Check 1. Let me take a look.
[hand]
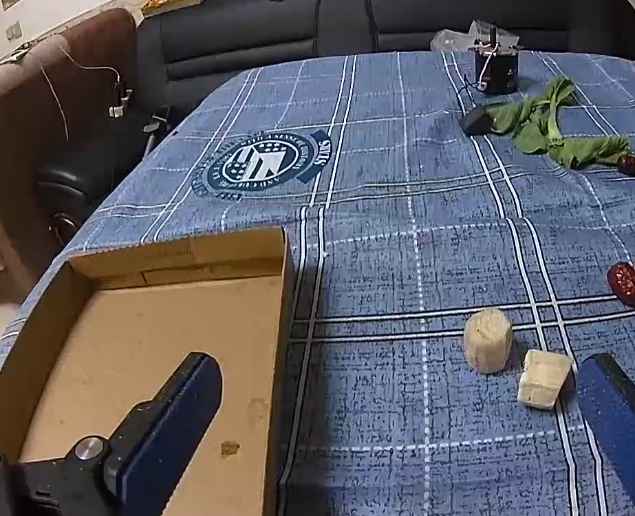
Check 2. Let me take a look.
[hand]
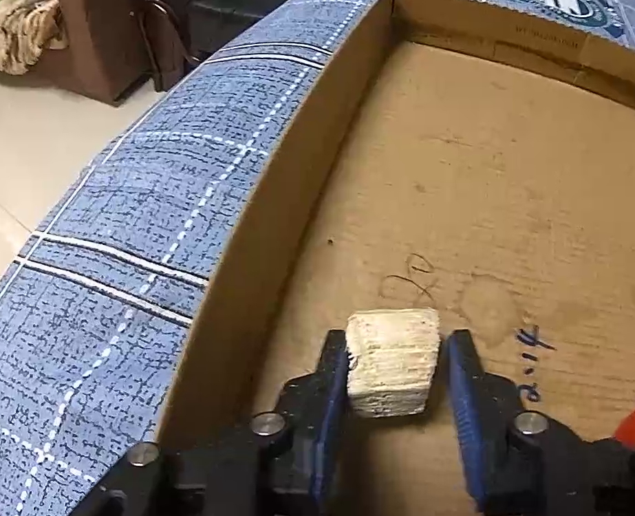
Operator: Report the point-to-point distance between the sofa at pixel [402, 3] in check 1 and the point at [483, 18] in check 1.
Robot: 258 millimeters
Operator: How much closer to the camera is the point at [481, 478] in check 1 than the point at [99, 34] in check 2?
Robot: 947 millimeters
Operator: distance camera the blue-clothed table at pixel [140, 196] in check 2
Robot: 170 millimeters
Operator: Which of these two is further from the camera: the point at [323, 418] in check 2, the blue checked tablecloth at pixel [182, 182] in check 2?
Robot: the blue checked tablecloth at pixel [182, 182] in check 2
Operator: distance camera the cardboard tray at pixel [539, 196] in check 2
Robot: 168 millimeters
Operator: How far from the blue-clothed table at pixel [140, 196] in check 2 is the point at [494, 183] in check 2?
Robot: 154 millimeters
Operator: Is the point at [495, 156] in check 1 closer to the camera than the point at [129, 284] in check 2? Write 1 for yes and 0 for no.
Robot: 0
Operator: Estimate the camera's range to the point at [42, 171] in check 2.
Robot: 1241 millimeters
